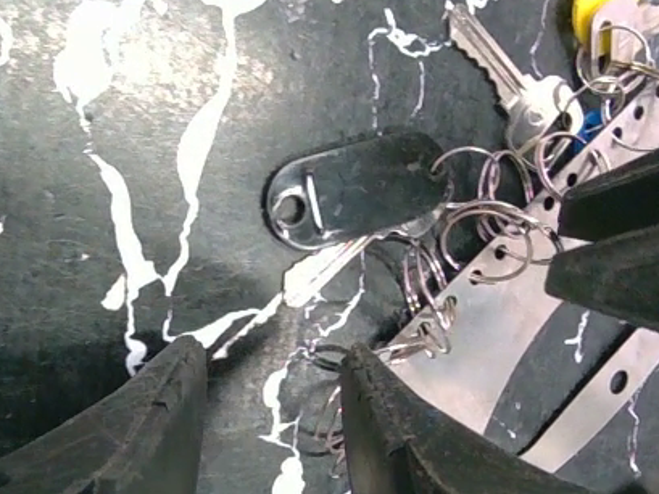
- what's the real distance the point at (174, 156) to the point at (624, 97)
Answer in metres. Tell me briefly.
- Straight-line distance, the point at (174, 156) to the point at (624, 97): 0.134 metres.
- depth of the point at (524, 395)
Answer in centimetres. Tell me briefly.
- From where the picture was taken, the point at (524, 395) is about 20.7 centimetres away.
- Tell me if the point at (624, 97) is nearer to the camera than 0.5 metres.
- yes
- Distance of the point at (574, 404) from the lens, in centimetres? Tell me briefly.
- The point at (574, 404) appears at a camera distance of 21.7 centimetres.
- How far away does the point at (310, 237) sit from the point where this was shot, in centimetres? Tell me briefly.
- In camera coordinates, the point at (310, 237) has a depth of 16.3 centimetres.
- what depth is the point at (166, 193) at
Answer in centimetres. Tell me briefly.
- The range from the camera to the point at (166, 193) is 14.7 centimetres.
